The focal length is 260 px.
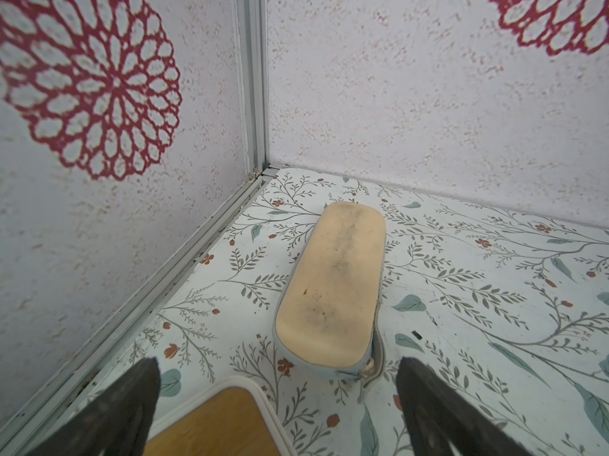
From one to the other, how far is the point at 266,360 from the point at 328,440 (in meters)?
0.064

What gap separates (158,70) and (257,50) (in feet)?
0.571

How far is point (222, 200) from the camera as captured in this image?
416mm

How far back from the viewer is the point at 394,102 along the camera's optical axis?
37.0 centimetres

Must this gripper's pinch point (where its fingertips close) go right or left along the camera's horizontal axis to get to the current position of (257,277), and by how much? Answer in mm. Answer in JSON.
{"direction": "left", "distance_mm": 41}

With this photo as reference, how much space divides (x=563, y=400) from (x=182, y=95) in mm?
435

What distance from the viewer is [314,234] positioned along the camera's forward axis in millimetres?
255

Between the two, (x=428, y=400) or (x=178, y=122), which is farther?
(x=178, y=122)

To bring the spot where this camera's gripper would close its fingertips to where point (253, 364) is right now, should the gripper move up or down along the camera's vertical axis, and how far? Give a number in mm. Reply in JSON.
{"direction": "down", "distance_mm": 50}

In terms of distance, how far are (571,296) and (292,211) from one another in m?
0.286

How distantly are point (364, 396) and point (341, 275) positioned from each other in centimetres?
8.2

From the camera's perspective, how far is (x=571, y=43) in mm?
294

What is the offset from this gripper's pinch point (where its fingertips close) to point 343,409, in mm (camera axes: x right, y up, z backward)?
(35, -68, -86)

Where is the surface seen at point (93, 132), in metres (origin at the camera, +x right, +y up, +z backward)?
(-0.189, 0.080, -0.212)

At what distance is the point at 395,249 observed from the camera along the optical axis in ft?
0.979

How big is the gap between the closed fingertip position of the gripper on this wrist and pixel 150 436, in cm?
8.1

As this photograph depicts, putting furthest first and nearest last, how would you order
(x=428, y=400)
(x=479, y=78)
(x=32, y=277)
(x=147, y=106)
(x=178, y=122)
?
(x=479, y=78)
(x=178, y=122)
(x=147, y=106)
(x=32, y=277)
(x=428, y=400)

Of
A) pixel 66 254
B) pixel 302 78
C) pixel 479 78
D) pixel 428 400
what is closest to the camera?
pixel 428 400

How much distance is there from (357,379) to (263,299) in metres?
0.100

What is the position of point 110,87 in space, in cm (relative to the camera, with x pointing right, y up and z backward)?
(-17.8, 12.1, -21.9)

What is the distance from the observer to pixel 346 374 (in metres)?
0.174

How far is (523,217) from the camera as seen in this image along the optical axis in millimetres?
346

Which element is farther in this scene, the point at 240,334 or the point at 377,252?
the point at 377,252

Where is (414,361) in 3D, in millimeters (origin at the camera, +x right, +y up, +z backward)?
(40, -45, -97)

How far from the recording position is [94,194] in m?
0.224

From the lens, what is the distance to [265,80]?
405 millimetres
